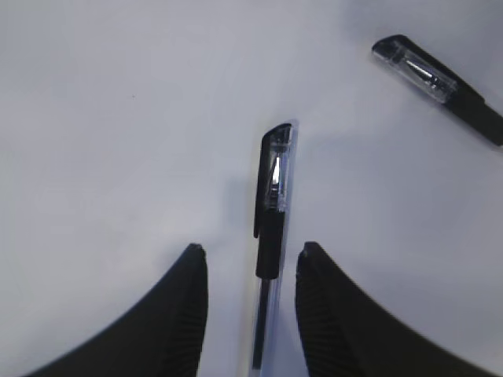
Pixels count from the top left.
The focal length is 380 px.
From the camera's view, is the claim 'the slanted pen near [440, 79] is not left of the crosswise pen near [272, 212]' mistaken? no
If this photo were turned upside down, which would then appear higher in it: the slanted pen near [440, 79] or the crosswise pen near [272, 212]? the crosswise pen
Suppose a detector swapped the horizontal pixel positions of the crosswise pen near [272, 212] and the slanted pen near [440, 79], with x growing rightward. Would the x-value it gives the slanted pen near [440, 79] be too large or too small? too small
